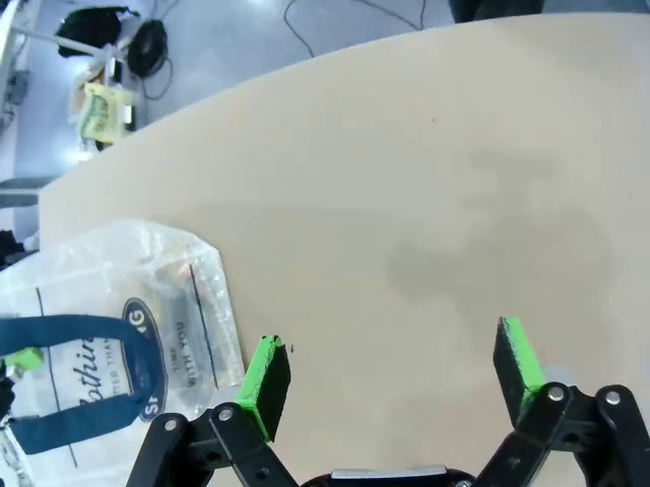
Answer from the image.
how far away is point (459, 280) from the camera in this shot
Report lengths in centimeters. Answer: 31.1 centimeters
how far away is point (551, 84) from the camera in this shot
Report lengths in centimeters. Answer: 26.5 centimeters
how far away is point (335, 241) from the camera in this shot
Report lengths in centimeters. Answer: 36.3 centimeters
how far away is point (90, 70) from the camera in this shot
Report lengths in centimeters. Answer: 194.3 centimeters
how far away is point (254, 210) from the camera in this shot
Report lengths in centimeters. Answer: 40.6 centimeters
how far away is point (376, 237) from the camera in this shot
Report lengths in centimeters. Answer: 34.5 centimeters
